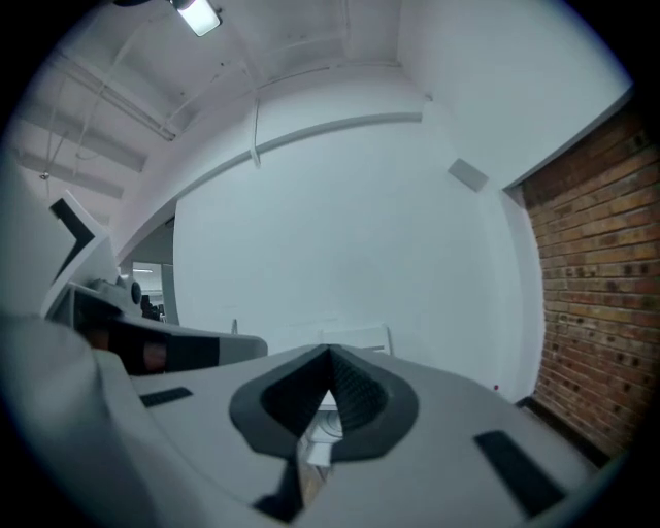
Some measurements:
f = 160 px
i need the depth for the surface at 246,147 93.0 cm
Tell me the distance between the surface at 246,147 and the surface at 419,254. 136.9 cm
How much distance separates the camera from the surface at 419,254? 73.2 cm
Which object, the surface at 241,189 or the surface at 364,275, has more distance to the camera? the surface at 241,189
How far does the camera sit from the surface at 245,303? 87.9 cm
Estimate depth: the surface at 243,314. 87.7 cm
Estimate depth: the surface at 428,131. 76.7 cm
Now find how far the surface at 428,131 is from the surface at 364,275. 107.8 cm
